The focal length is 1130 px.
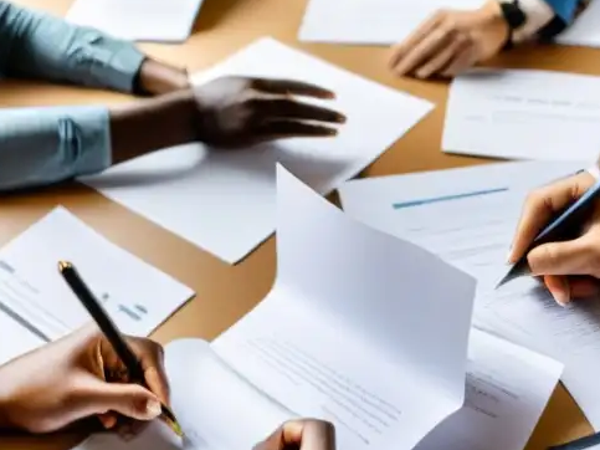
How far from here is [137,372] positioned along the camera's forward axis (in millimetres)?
1047

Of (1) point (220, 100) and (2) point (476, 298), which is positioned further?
(1) point (220, 100)

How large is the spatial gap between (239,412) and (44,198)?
0.44m

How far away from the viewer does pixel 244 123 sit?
1.39 metres

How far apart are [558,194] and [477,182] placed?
6.2 inches

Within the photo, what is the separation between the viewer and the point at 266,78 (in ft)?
4.71

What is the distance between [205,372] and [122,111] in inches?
16.8

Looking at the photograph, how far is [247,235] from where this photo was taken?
1259mm

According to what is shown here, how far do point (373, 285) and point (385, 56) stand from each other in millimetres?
598

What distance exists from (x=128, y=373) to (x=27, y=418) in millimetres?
94

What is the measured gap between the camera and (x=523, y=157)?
136cm

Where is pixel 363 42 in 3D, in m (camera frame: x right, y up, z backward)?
(0.09, 0.26, -1.60)

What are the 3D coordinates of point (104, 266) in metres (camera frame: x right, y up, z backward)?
(-0.21, -0.04, -1.23)

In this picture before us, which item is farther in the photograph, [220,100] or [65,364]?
[220,100]

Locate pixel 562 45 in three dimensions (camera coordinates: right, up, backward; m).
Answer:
(0.38, 0.26, -1.59)

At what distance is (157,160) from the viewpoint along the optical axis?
4.62ft

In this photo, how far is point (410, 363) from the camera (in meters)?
1.04

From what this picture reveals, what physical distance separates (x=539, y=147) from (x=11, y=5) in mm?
777

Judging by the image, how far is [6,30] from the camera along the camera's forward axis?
1601 millimetres

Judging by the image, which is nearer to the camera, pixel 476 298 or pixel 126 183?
pixel 476 298

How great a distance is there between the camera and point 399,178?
4.35 feet
